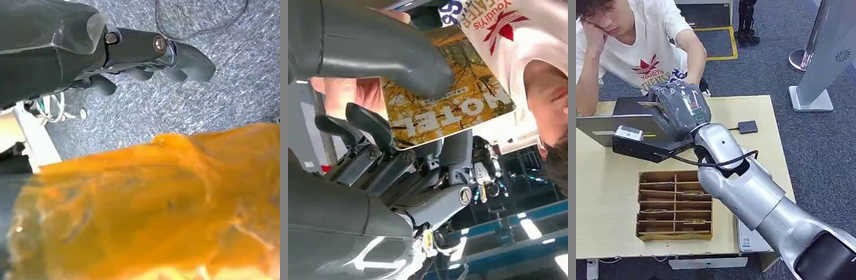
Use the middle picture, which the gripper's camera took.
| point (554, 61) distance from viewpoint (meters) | 0.61 |
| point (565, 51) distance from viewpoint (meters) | 0.61 |
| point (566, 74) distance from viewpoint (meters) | 0.60 |
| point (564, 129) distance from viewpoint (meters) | 0.53 |
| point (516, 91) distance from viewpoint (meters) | 0.65 |
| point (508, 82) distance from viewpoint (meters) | 0.66 |
